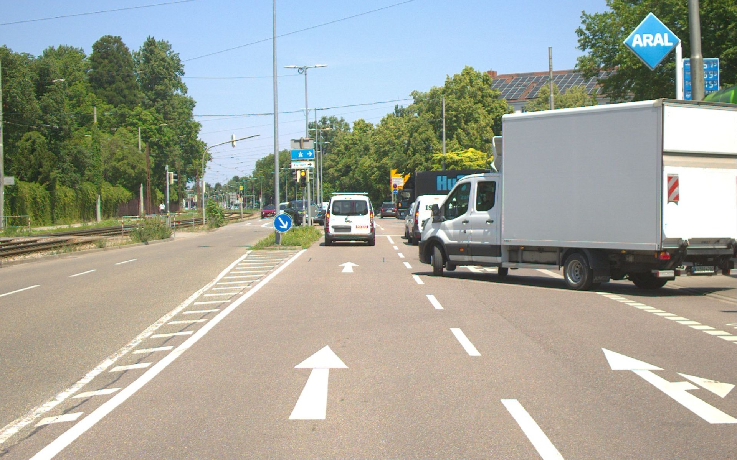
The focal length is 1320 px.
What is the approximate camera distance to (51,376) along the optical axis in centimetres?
1189

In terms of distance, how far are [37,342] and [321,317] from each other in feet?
14.1

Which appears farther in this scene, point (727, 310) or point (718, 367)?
point (727, 310)

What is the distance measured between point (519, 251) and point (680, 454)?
704 inches

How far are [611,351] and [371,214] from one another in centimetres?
3140

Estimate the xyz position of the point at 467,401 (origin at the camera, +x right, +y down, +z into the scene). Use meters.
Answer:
(0.80, 1.38, 10.38)

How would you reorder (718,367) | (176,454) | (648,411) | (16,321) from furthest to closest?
(16,321) > (718,367) > (648,411) > (176,454)

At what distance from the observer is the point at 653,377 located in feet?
39.0

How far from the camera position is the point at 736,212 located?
22802mm

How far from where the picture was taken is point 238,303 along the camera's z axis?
1982 centimetres

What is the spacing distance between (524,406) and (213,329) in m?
6.64

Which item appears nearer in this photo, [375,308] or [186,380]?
[186,380]

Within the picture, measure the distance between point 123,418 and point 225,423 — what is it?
830mm

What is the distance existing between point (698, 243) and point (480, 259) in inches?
225

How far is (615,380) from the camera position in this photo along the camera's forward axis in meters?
11.7

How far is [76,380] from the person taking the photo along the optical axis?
1169 centimetres

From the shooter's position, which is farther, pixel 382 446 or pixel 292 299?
pixel 292 299

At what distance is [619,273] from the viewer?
2368 centimetres

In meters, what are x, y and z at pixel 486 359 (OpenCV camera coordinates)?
(1.20, 1.34, 13.18)

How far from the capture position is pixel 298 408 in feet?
32.6

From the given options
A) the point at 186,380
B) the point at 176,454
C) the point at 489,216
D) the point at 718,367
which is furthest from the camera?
the point at 489,216

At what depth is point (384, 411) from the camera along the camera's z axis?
9.93 meters

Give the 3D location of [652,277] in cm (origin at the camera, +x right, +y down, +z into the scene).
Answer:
(544, 99, 2496)
